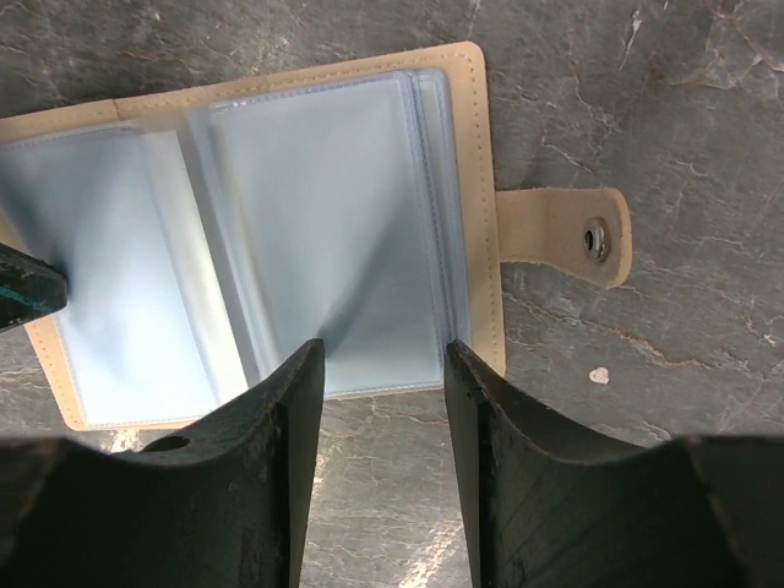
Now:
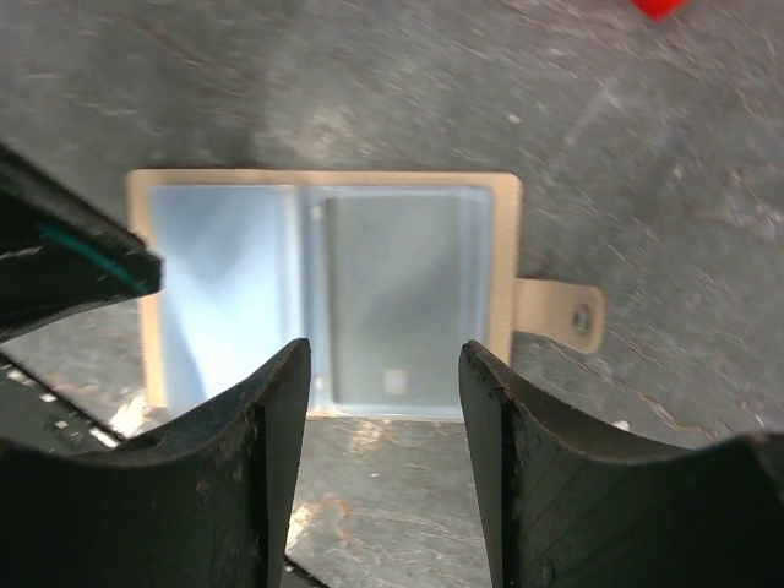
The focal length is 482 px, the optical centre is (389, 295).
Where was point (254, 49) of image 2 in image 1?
out of view
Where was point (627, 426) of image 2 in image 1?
[607, 376]
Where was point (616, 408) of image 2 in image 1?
[590, 354]
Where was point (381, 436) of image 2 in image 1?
hidden
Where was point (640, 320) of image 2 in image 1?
hidden
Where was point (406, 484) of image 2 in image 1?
[352, 478]
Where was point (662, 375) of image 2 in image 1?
[642, 305]
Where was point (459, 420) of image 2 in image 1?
[400, 398]
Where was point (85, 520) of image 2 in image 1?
on the gripper
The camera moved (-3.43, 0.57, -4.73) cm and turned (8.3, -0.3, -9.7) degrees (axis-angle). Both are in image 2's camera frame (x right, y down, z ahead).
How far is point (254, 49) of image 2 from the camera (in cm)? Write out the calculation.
In image 1: out of view, so can't triangulate
Depth ≈ 18.5 cm
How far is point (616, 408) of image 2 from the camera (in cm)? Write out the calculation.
In image 1: (590, 354)
Lens distortion: small
Without the rotation = (590, 354) rotated by (-8.3, 0.3, 9.7) degrees = (581, 462)
Parallax in y = 462 - 408 = 54 px
Pixels from centre = 462 - 295 = 167 px
Depth = (focal length * move down - pixels from centre * move ahead) / parallax = (482 * 0.57 - 167 * (-4.73)) / 54 = (274.74 - (-789.91)) / 54 = 1064.65 / 54 = 19.7 cm
